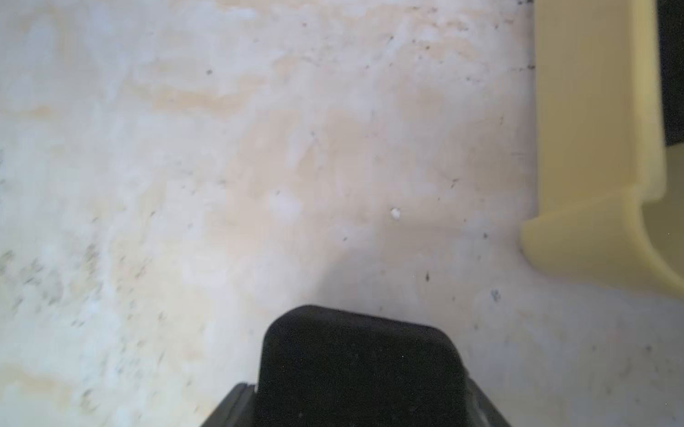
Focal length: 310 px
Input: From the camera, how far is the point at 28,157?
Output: 17.2 cm, roughly.
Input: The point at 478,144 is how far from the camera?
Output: The depth is 11.6 cm.
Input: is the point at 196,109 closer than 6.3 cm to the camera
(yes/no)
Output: no
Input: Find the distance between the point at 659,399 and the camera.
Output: Close to 9.2 cm.
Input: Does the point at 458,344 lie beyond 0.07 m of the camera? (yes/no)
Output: yes
